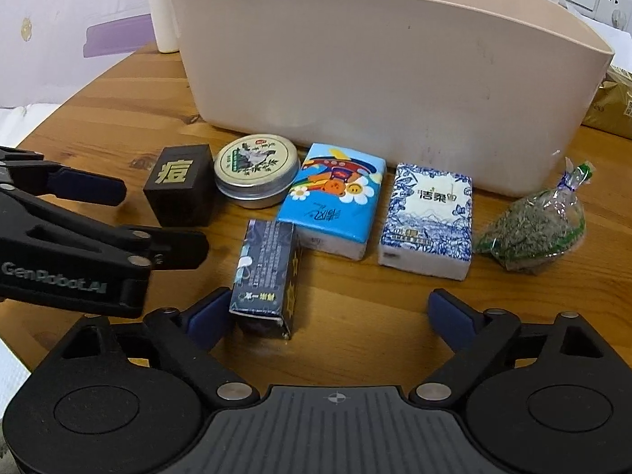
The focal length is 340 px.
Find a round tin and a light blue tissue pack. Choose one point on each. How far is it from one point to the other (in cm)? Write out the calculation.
Round tin: pixel (255, 169), depth ≈ 19.2 cm
Light blue tissue pack: pixel (334, 195), depth ≈ 17.8 cm
Offset across the image ≈ 4.9 cm
Depth offset = 19.2 − 17.8 = 1.4 cm
Straight-line distance = √(offset across the image² + depth offset²) = √(4.9² + 1.4²) = 5.1 cm
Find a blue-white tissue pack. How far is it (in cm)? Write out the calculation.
Location: (429, 213)
Edge pixels: (386, 213), (471, 230)
Span in the image = √((471 − 386)² + (230 − 213)²) = 87 px
Actual span ≈ 4.6 cm
Distance from the camera = focal length × actual span ÷ span in the image = 340 × 4.6 ÷ 87 = 18.0 cm
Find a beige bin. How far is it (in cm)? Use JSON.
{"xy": [385, 77], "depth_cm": 16.2}
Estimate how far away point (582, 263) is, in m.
0.17
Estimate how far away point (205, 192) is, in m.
0.18
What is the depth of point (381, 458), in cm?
4.1
